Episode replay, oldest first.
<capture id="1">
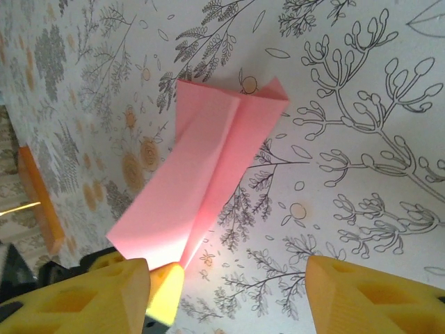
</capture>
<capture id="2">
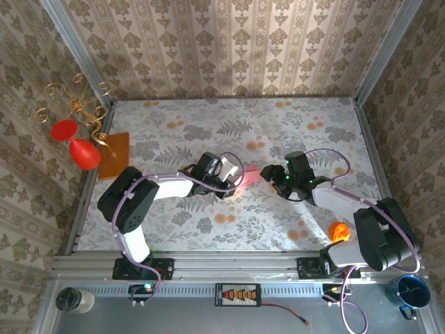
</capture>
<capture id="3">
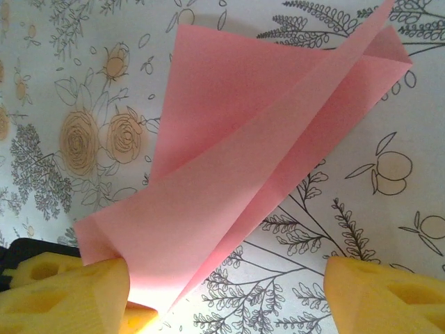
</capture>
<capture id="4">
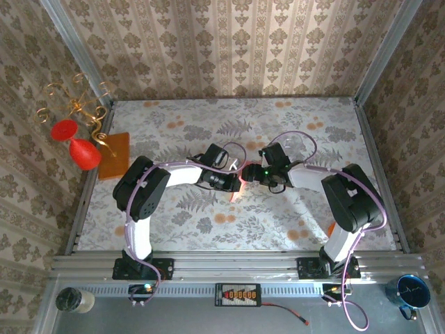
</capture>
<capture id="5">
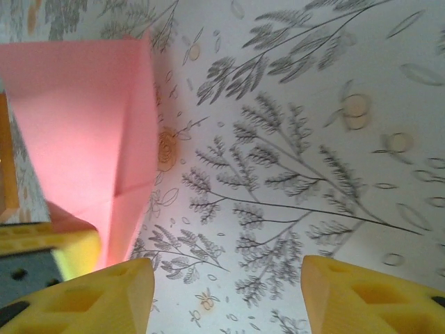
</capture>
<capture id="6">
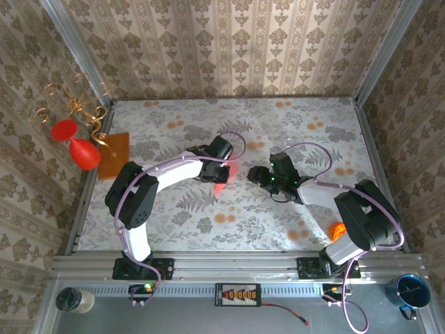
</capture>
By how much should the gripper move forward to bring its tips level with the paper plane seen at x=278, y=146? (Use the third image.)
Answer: Approx. 1.3 cm
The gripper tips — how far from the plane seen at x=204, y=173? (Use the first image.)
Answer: Approx. 7.3 cm
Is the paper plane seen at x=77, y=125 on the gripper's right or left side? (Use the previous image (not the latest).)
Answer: Left
